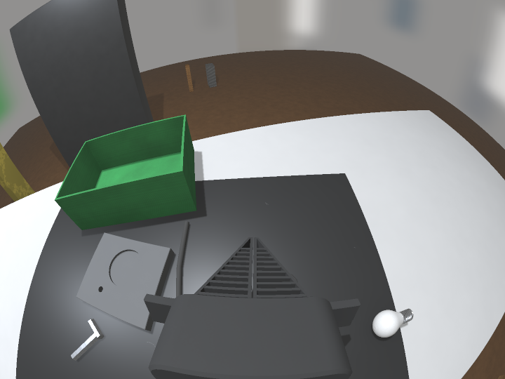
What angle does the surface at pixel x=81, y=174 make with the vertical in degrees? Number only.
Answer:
0
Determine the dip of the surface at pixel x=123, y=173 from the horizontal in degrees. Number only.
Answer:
0
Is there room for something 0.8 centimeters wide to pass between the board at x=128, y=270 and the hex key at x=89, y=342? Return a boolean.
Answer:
true
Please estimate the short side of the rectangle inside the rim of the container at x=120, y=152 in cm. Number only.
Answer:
12.6
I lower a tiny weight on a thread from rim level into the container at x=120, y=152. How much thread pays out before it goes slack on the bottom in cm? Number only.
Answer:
6.6
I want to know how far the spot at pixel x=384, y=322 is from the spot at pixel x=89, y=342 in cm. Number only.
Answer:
29.2
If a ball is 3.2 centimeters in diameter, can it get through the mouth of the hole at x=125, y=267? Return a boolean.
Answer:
true
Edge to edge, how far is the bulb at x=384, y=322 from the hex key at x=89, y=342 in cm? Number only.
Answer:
27.0
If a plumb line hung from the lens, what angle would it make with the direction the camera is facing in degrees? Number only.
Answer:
42
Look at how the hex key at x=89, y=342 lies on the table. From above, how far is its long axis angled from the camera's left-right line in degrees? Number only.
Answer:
51
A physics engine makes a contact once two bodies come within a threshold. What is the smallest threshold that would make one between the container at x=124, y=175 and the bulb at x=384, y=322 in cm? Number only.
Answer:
23.7
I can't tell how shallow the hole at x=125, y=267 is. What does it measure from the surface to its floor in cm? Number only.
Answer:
0.3
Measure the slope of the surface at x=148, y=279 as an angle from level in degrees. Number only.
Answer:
0
